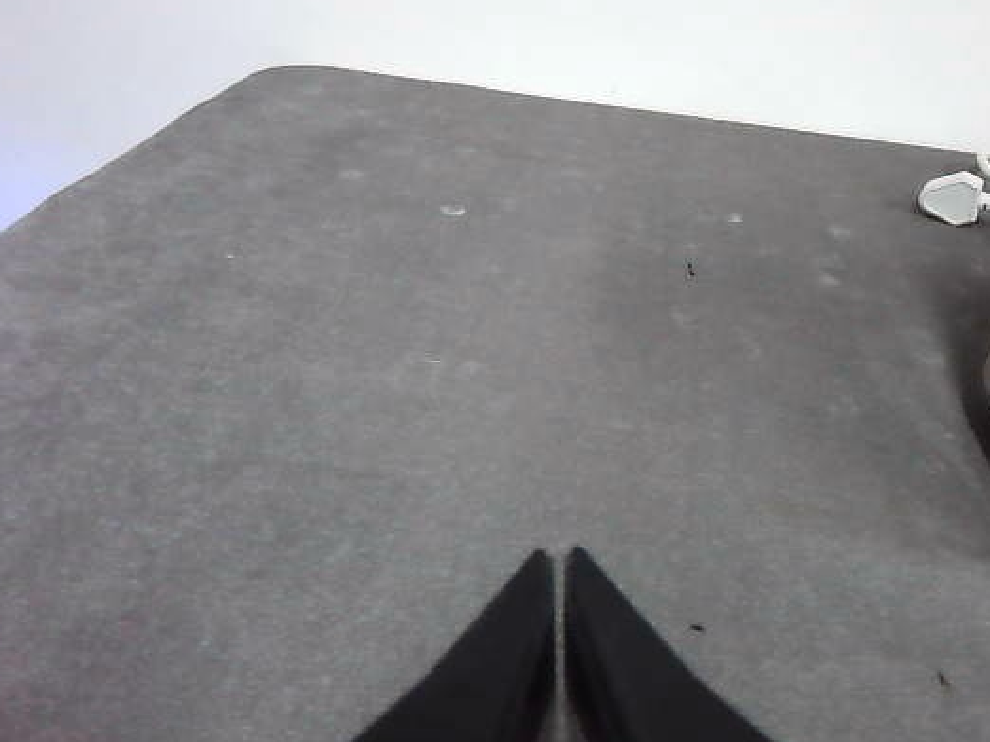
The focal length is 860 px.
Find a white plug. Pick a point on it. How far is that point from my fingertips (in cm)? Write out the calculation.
Where the fingertips would meet: pixel (567, 572), depth ~ 12.3 cm
White plug: pixel (953, 198), depth ~ 57.1 cm
Ahead = object depth - fingertip depth = 57.1 - 12.3 = 44.8 cm
Right of the fingertips ~ 25.8 cm
Down from the fingertips ~ -14.0 cm
Straight-line distance = sqrt(ahead**2 + right**2 + down**2) = sqrt(44.8**2 + 25.8**2 + (-14.0)**2) = 53.6 cm
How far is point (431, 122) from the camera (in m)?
0.64
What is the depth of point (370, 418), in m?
0.34
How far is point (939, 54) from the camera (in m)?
0.68
